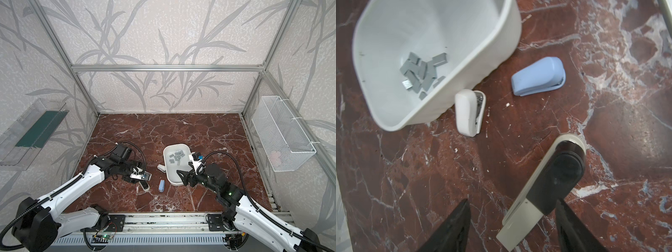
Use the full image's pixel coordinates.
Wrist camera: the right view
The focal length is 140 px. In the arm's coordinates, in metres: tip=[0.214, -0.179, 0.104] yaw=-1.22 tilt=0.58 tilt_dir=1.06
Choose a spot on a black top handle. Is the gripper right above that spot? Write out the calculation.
Black top handle: pixel (551, 174)
Spot straight below the gripper: (540, 165)
Gap right in the picture ≈ 0.021 m
Gap up in the picture ≈ 0.009 m, after correcting for the viewing angle (in raw pixels, the point is below the landing spot)
Picture right, in the arm's axes = (cos(yaw), sin(yaw)) = (cos(-1.22), sin(-1.22)) = (0.344, -0.939)
Picture up, in the arm's axes = (-sin(yaw), cos(yaw)) = (0.939, 0.344)
Move = gap right * picture right + gap up * picture up = 0.021 * (0.344, -0.939) + 0.009 * (0.939, 0.344) = (0.016, -0.017) m
New position = tip + move = (0.214, -0.179) + (0.016, -0.017) = (0.230, -0.196) m
Length of the move = sqrt(0.016^2 + (-0.017)^2) = 0.023 m
Lined up (within 0.02 m)? 0.023 >= 0.02, so no
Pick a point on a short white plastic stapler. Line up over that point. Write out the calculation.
Short white plastic stapler: pixel (467, 112)
Spot straight below the gripper: (540, 165)
Gap right in the picture ≈ -0.087 m
Gap up in the picture ≈ 0.063 m
Picture right, in the arm's axes = (cos(yaw), sin(yaw)) = (cos(-1.22), sin(-1.22)) = (0.344, -0.939)
Picture up, in the arm's axes = (-sin(yaw), cos(yaw)) = (0.939, 0.344)
Move = gap right * picture right + gap up * picture up = -0.087 * (0.344, -0.939) + 0.063 * (0.939, 0.344) = (0.029, 0.103) m
New position = tip + move = (0.214, -0.179) + (0.029, 0.103) = (0.243, -0.076) m
Length of the move = sqrt(0.029^2 + 0.103^2) = 0.107 m
Already lined up (within 0.02 m)? 0.107 >= 0.02, so no
